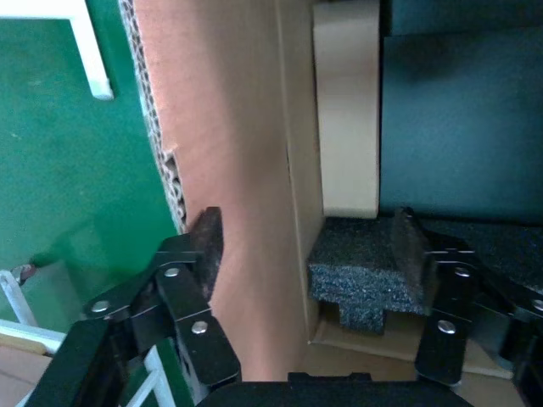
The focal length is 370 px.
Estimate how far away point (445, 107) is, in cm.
31.0
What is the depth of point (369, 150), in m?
0.335
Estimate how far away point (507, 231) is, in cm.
32.5
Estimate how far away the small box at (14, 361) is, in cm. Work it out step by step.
Actual size: about 7.4 cm
Edge pixels: (10, 376), (18, 350)
Size in pixels = sqrt((18 - 10)^2 + (376 - 350)^2) = 27 px
Depth = focal length * actual size / size in pixels = 370 * 7.4 / 27 = 101.4 cm
